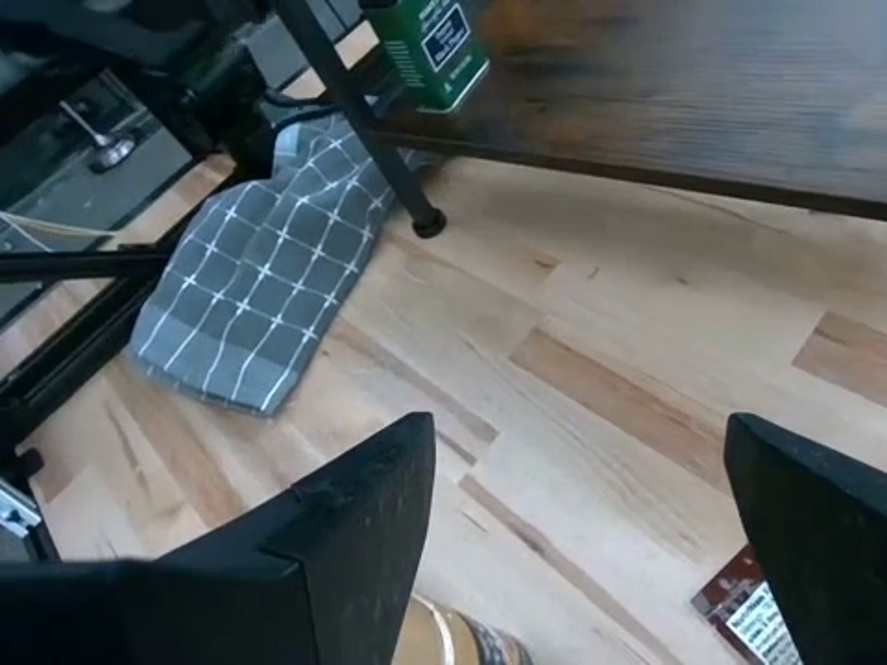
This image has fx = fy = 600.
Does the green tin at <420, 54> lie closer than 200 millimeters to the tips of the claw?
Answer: No
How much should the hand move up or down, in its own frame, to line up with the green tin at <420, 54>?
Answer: Up by 88 millimeters
